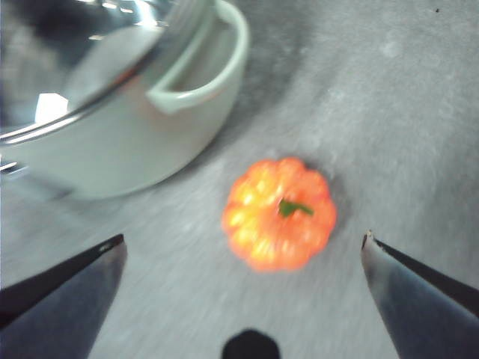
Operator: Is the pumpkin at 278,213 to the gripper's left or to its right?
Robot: right
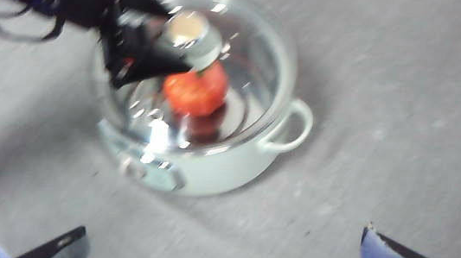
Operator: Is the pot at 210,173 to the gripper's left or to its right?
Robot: left
